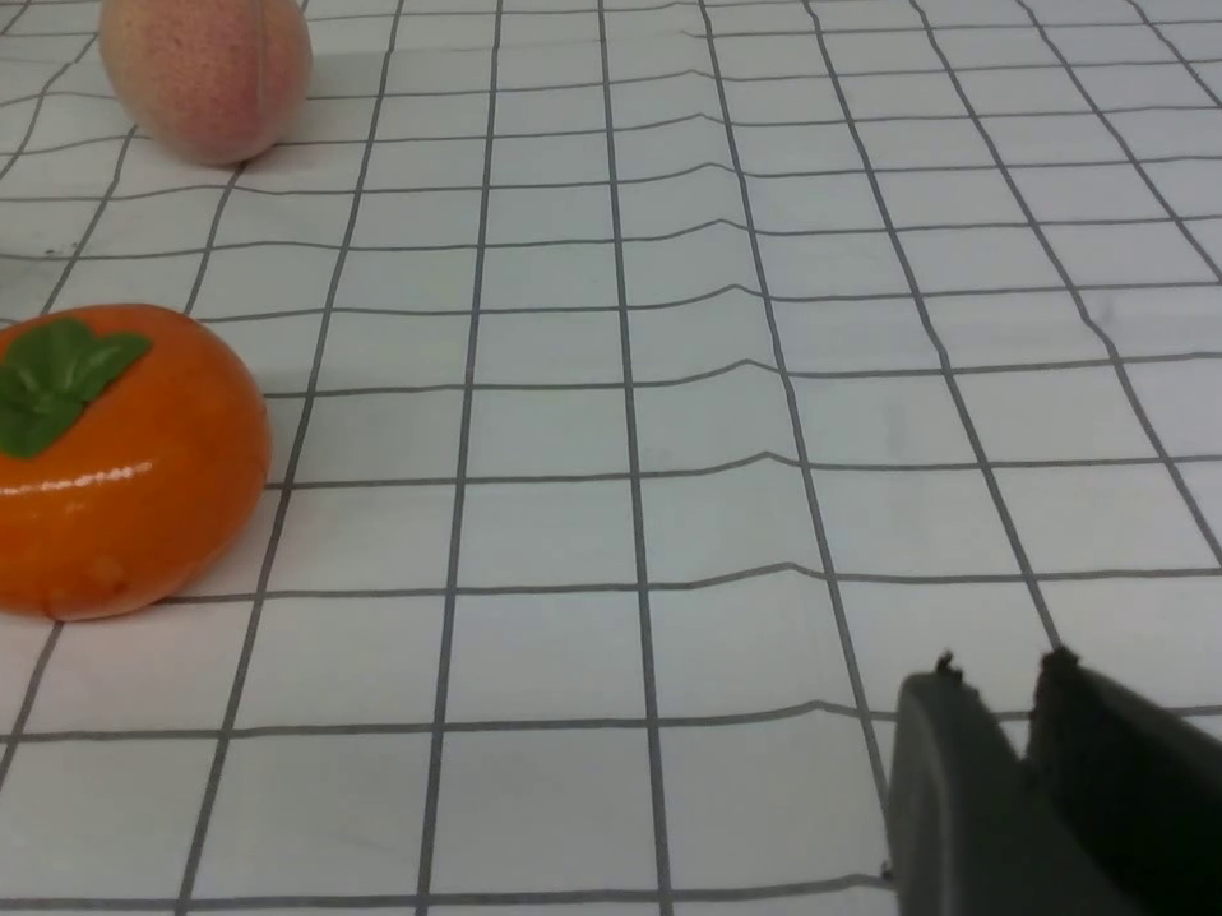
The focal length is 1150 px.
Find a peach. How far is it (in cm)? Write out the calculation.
Position in the image: (207, 56)
Opposite edges: (111, 81), (309, 81)
Span in pixels = 309 - 111 = 198 px
Actual span: about 6.8 cm
Distance = focal length * actual span / span in pixels = 1150 * 6.8 / 198 = 39.5 cm
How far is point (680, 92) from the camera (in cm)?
47.1
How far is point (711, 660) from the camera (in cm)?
26.2
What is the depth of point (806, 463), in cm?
30.7
